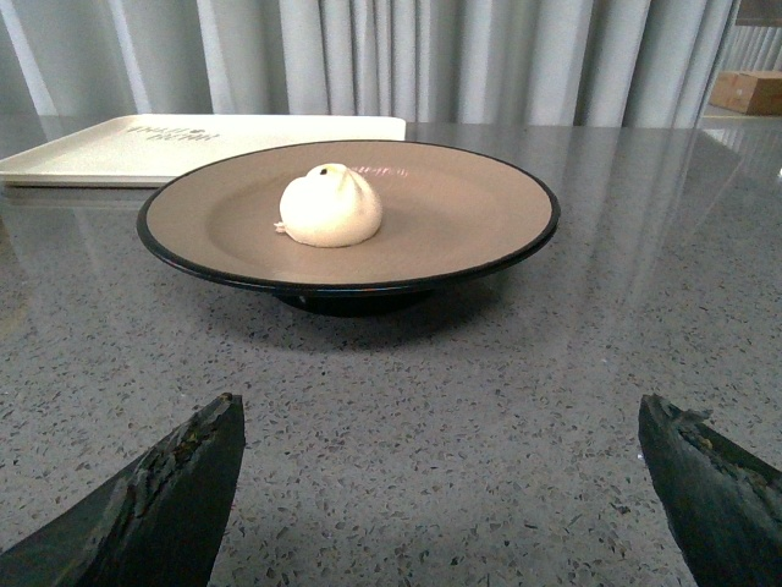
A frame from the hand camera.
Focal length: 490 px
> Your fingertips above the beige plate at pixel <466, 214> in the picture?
No.
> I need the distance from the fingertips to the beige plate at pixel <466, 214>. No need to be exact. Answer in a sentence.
Right now, the beige plate at pixel <466, 214> is 0.23 m from the gripper tips.
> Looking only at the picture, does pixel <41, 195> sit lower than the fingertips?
No.
